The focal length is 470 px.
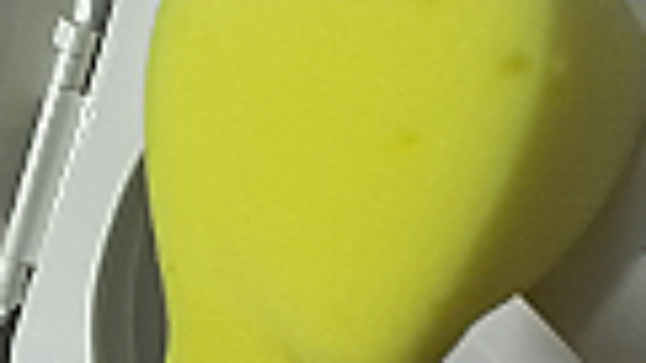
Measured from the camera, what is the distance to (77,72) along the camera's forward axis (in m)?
0.29

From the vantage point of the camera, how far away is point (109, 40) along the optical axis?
0.916 feet

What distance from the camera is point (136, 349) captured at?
1.017 ft

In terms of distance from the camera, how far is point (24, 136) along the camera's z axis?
0.30 meters

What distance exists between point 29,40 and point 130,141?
3.88 inches

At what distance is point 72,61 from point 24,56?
0.099 ft

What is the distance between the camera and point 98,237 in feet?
0.92

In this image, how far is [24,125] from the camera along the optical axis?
0.962ft

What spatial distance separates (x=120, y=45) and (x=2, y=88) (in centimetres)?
8.5

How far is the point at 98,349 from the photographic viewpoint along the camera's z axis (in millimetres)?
283

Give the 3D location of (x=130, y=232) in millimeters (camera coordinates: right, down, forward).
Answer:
(-124, 33, 290)

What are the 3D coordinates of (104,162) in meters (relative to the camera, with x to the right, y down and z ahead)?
(-0.137, -0.012, 0.279)

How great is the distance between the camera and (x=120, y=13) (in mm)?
274

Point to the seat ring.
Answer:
(88,205)

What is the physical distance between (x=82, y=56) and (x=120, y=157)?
0.08 m
